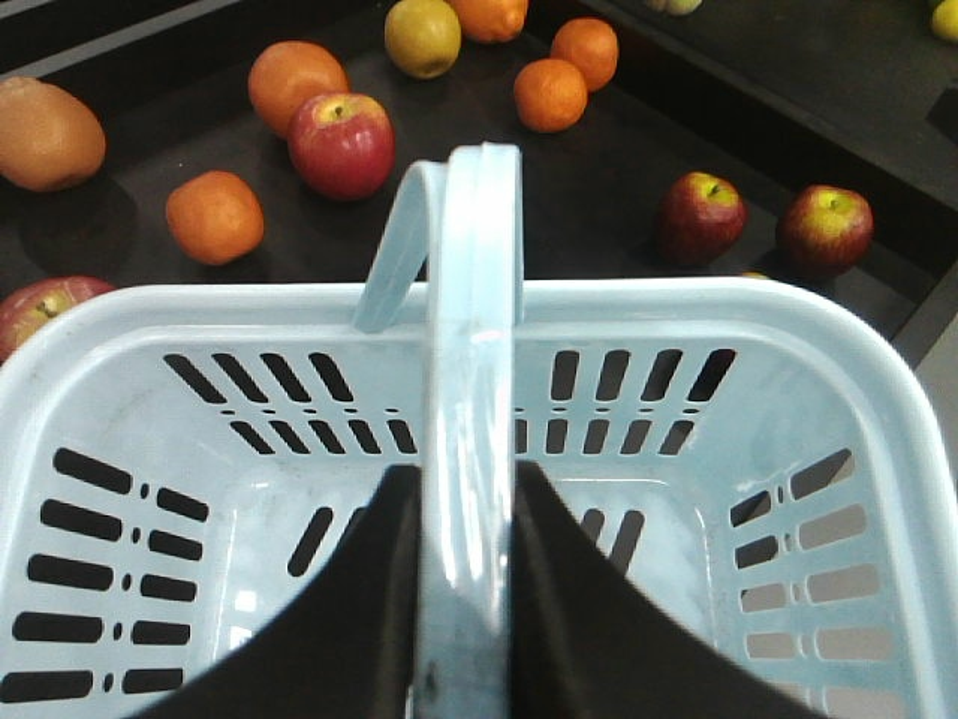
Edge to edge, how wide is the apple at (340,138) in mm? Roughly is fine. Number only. 90
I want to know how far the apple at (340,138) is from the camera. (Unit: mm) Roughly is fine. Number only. 636
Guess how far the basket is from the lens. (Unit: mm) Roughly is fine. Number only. 278
